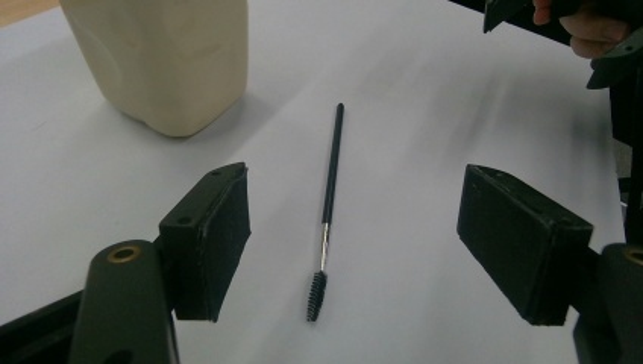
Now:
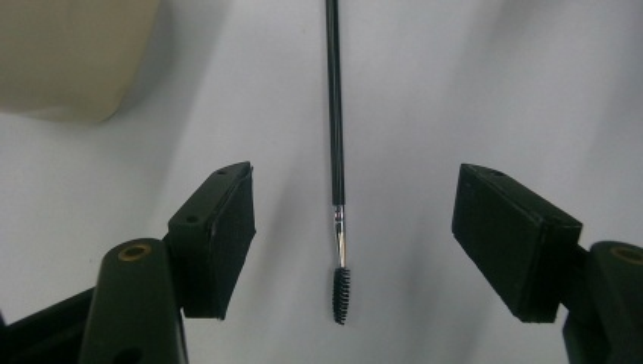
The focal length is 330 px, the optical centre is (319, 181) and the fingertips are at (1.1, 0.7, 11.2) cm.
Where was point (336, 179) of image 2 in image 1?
[328, 198]
